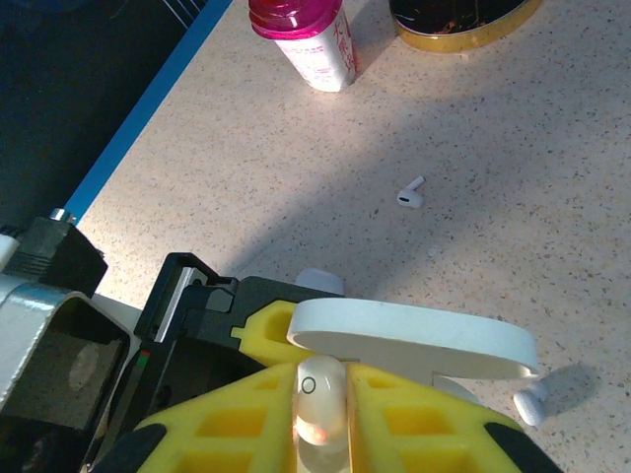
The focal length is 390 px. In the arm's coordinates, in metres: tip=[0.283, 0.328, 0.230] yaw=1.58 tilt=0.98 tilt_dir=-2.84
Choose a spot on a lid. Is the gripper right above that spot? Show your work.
Lid: pixel (415, 339)
Where the gripper would land: (322, 383)
Offset right in the image: about 0.025 m
Offset up in the image: about 0.006 m
Image right, in the arm's axes = (cos(yaw), sin(yaw)) = (cos(1.58), sin(1.58)) = (-0.009, 1.000)
Image up, in the arm's axes = (-sin(yaw), cos(yaw)) = (-1.000, -0.009)
Move = offset right * image right + offset up * image up = 0.025 * (-0.009, 1.000) + 0.006 * (-1.000, -0.009) = (-0.006, 0.025) m
Target = tip + move = (0.283, 0.328) + (-0.006, 0.025) = (0.277, 0.353) m
Length of the move = sqrt((-0.006)^2 + 0.025^2) = 0.026 m
Lined up (within 0.02 m)? 0.026 >= 0.02, so no
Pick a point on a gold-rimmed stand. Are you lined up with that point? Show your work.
Gold-rimmed stand: pixel (464, 19)
Where the gripper would land: (322, 383)
Offset right in the image: about 0.076 m
Offset up in the image: about 0.345 m
Image right, in the arm's axes = (cos(yaw), sin(yaw)) = (cos(1.58), sin(1.58)) = (-0.009, 1.000)
Image up, in the arm's axes = (-sin(yaw), cos(yaw)) = (-1.000, -0.009)
Move = offset right * image right + offset up * image up = 0.076 * (-0.009, 1.000) + 0.345 * (-1.000, -0.009) = (-0.346, 0.073) m
Target = tip + move = (0.283, 0.328) + (-0.346, 0.073) = (-0.063, 0.401) m
Length of the move = sqrt((-0.346)^2 + 0.073^2) = 0.354 m
Lined up (within 0.02 m)? 0.354 >= 0.02, so no
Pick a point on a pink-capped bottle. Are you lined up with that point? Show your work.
Pink-capped bottle: pixel (305, 35)
Where the gripper would land: (322, 383)
Offset right in the image: about -0.061 m
Offset up in the image: about 0.309 m
Image right, in the arm's axes = (cos(yaw), sin(yaw)) = (cos(1.58), sin(1.58)) = (-0.009, 1.000)
Image up, in the arm's axes = (-sin(yaw), cos(yaw)) = (-1.000, -0.009)
Move = offset right * image right + offset up * image up = -0.061 * (-0.009, 1.000) + 0.309 * (-1.000, -0.009) = (-0.308, -0.064) m
Target = tip + move = (0.283, 0.328) + (-0.308, -0.064) = (-0.025, 0.264) m
Length of the move = sqrt((-0.308)^2 + (-0.064)^2) = 0.315 m
Lined up (within 0.02 m)? 0.315 >= 0.02, so no
